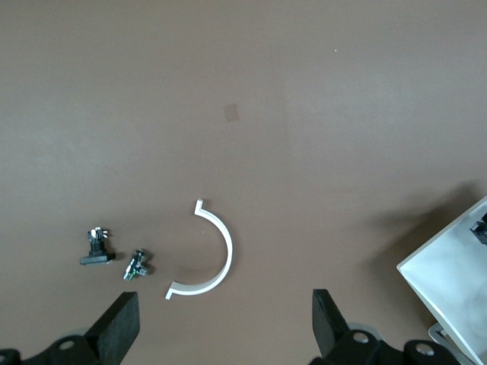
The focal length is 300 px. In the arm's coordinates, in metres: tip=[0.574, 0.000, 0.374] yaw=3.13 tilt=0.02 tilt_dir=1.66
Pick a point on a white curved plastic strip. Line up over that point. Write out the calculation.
White curved plastic strip: at (230, 249)
Spot straight below the gripper: (240, 197)
Error right in the picture ≈ -0.020 m
Error up in the picture ≈ -0.092 m
Picture right, in the arm's axes = (cos(yaw), sin(yaw)) = (cos(3.13), sin(3.13)) = (-1.000, 0.012)
Picture up, in the arm's axes = (-sin(yaw), cos(yaw)) = (-0.012, -1.000)
Move = error right × picture right + error up × picture up = -0.020 × (-1.000, 0.012) + (-0.092) × (-0.012, -1.000) = (0.021, 0.092) m
New position = tip + move = (0.574, 0.000) + (0.021, 0.092) = (0.595, 0.092) m
Distance to move = √(0.021² + 0.092²) = 0.094 m
Lined up before the move (within 0.02 m)? 0.094 ≥ 0.02, so no
